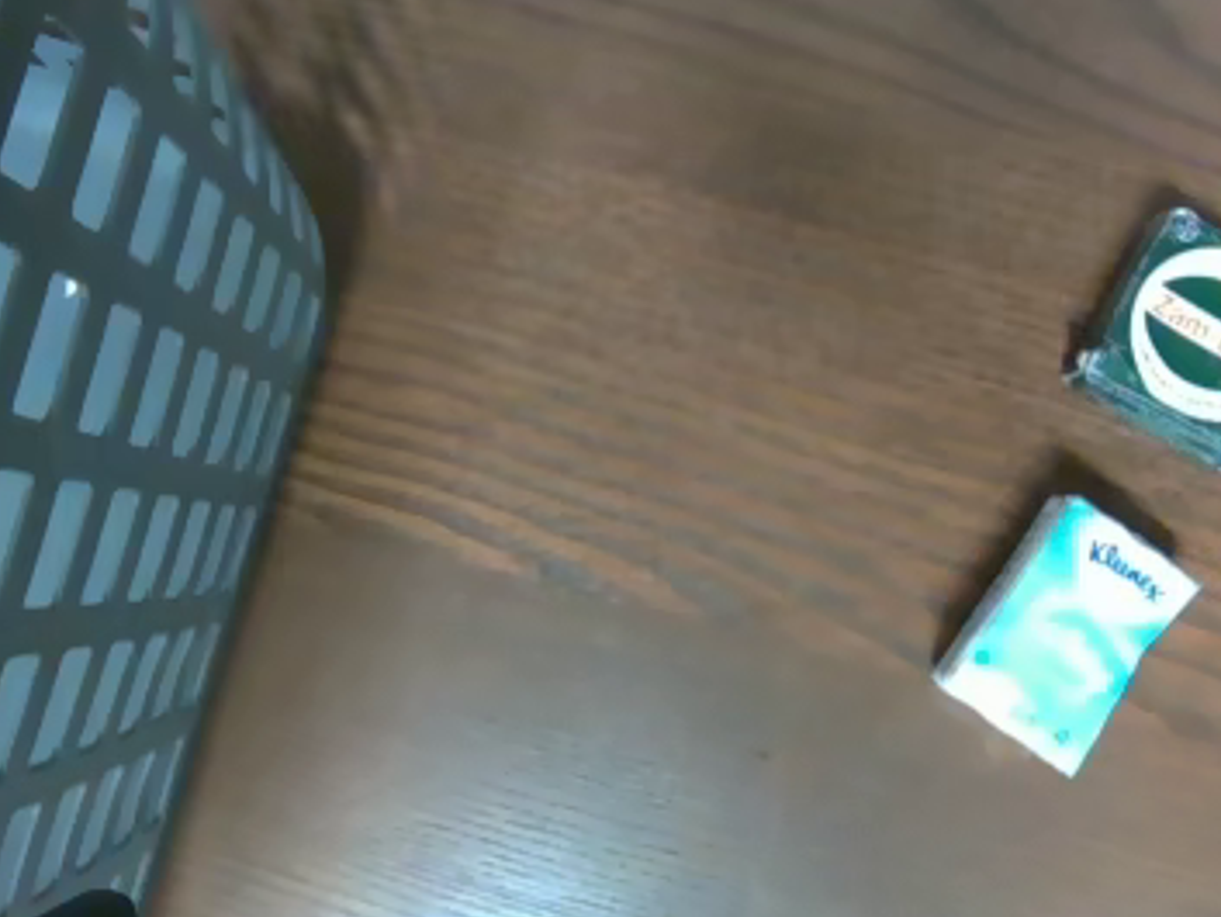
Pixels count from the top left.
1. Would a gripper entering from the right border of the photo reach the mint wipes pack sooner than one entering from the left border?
Yes
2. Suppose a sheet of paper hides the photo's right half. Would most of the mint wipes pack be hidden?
Yes
